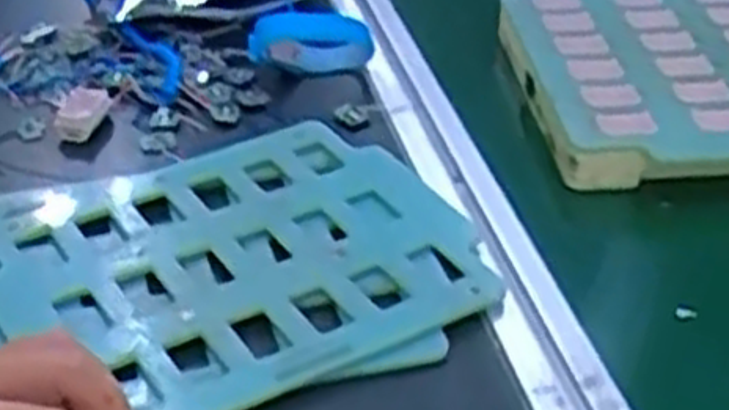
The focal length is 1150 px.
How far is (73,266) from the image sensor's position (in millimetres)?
557

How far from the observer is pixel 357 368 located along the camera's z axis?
1.647 ft

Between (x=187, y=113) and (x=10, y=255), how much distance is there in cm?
15.8

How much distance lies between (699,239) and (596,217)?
0.200 feet

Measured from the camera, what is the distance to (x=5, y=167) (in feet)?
2.105

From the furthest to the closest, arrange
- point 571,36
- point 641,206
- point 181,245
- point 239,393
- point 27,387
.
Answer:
point 571,36
point 641,206
point 181,245
point 239,393
point 27,387

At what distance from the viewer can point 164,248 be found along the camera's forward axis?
1.889 feet

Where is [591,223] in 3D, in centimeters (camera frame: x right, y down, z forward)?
(13.7, 1.1, 70.8)

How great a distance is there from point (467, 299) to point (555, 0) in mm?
329

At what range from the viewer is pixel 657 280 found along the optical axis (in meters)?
0.725

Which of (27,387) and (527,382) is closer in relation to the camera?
(27,387)

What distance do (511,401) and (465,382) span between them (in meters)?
0.027

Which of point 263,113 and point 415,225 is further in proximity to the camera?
point 263,113

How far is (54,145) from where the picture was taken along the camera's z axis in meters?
0.668

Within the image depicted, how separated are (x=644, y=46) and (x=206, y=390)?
385 millimetres

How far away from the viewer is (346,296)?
0.545 m

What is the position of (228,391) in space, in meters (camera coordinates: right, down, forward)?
(-0.058, 0.080, 0.493)

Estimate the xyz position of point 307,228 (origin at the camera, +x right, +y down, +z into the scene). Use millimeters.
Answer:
(-29, 12, 588)

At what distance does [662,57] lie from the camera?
2.361 ft

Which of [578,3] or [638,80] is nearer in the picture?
[638,80]

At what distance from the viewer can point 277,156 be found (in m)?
0.644

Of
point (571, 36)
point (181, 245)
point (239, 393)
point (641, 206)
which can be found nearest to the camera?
point (239, 393)

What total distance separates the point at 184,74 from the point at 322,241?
0.643ft
